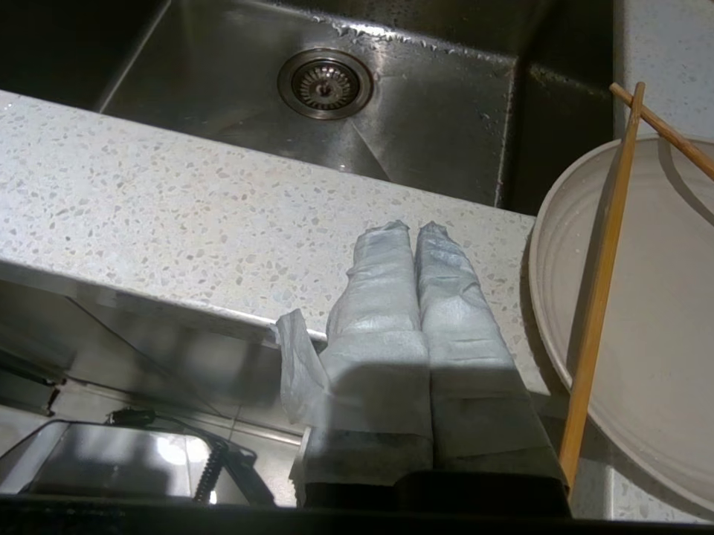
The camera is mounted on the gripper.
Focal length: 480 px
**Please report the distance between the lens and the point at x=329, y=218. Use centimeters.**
I'd estimate 24.6 cm.

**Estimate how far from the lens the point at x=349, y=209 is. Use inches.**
That's 9.8 in.

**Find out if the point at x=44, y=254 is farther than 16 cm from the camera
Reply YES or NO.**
YES.

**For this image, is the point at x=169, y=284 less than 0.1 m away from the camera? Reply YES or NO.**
NO.

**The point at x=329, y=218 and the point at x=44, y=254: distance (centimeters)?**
I get 13.5 cm.

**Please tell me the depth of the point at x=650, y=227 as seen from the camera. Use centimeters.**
Approximately 25.5 cm.

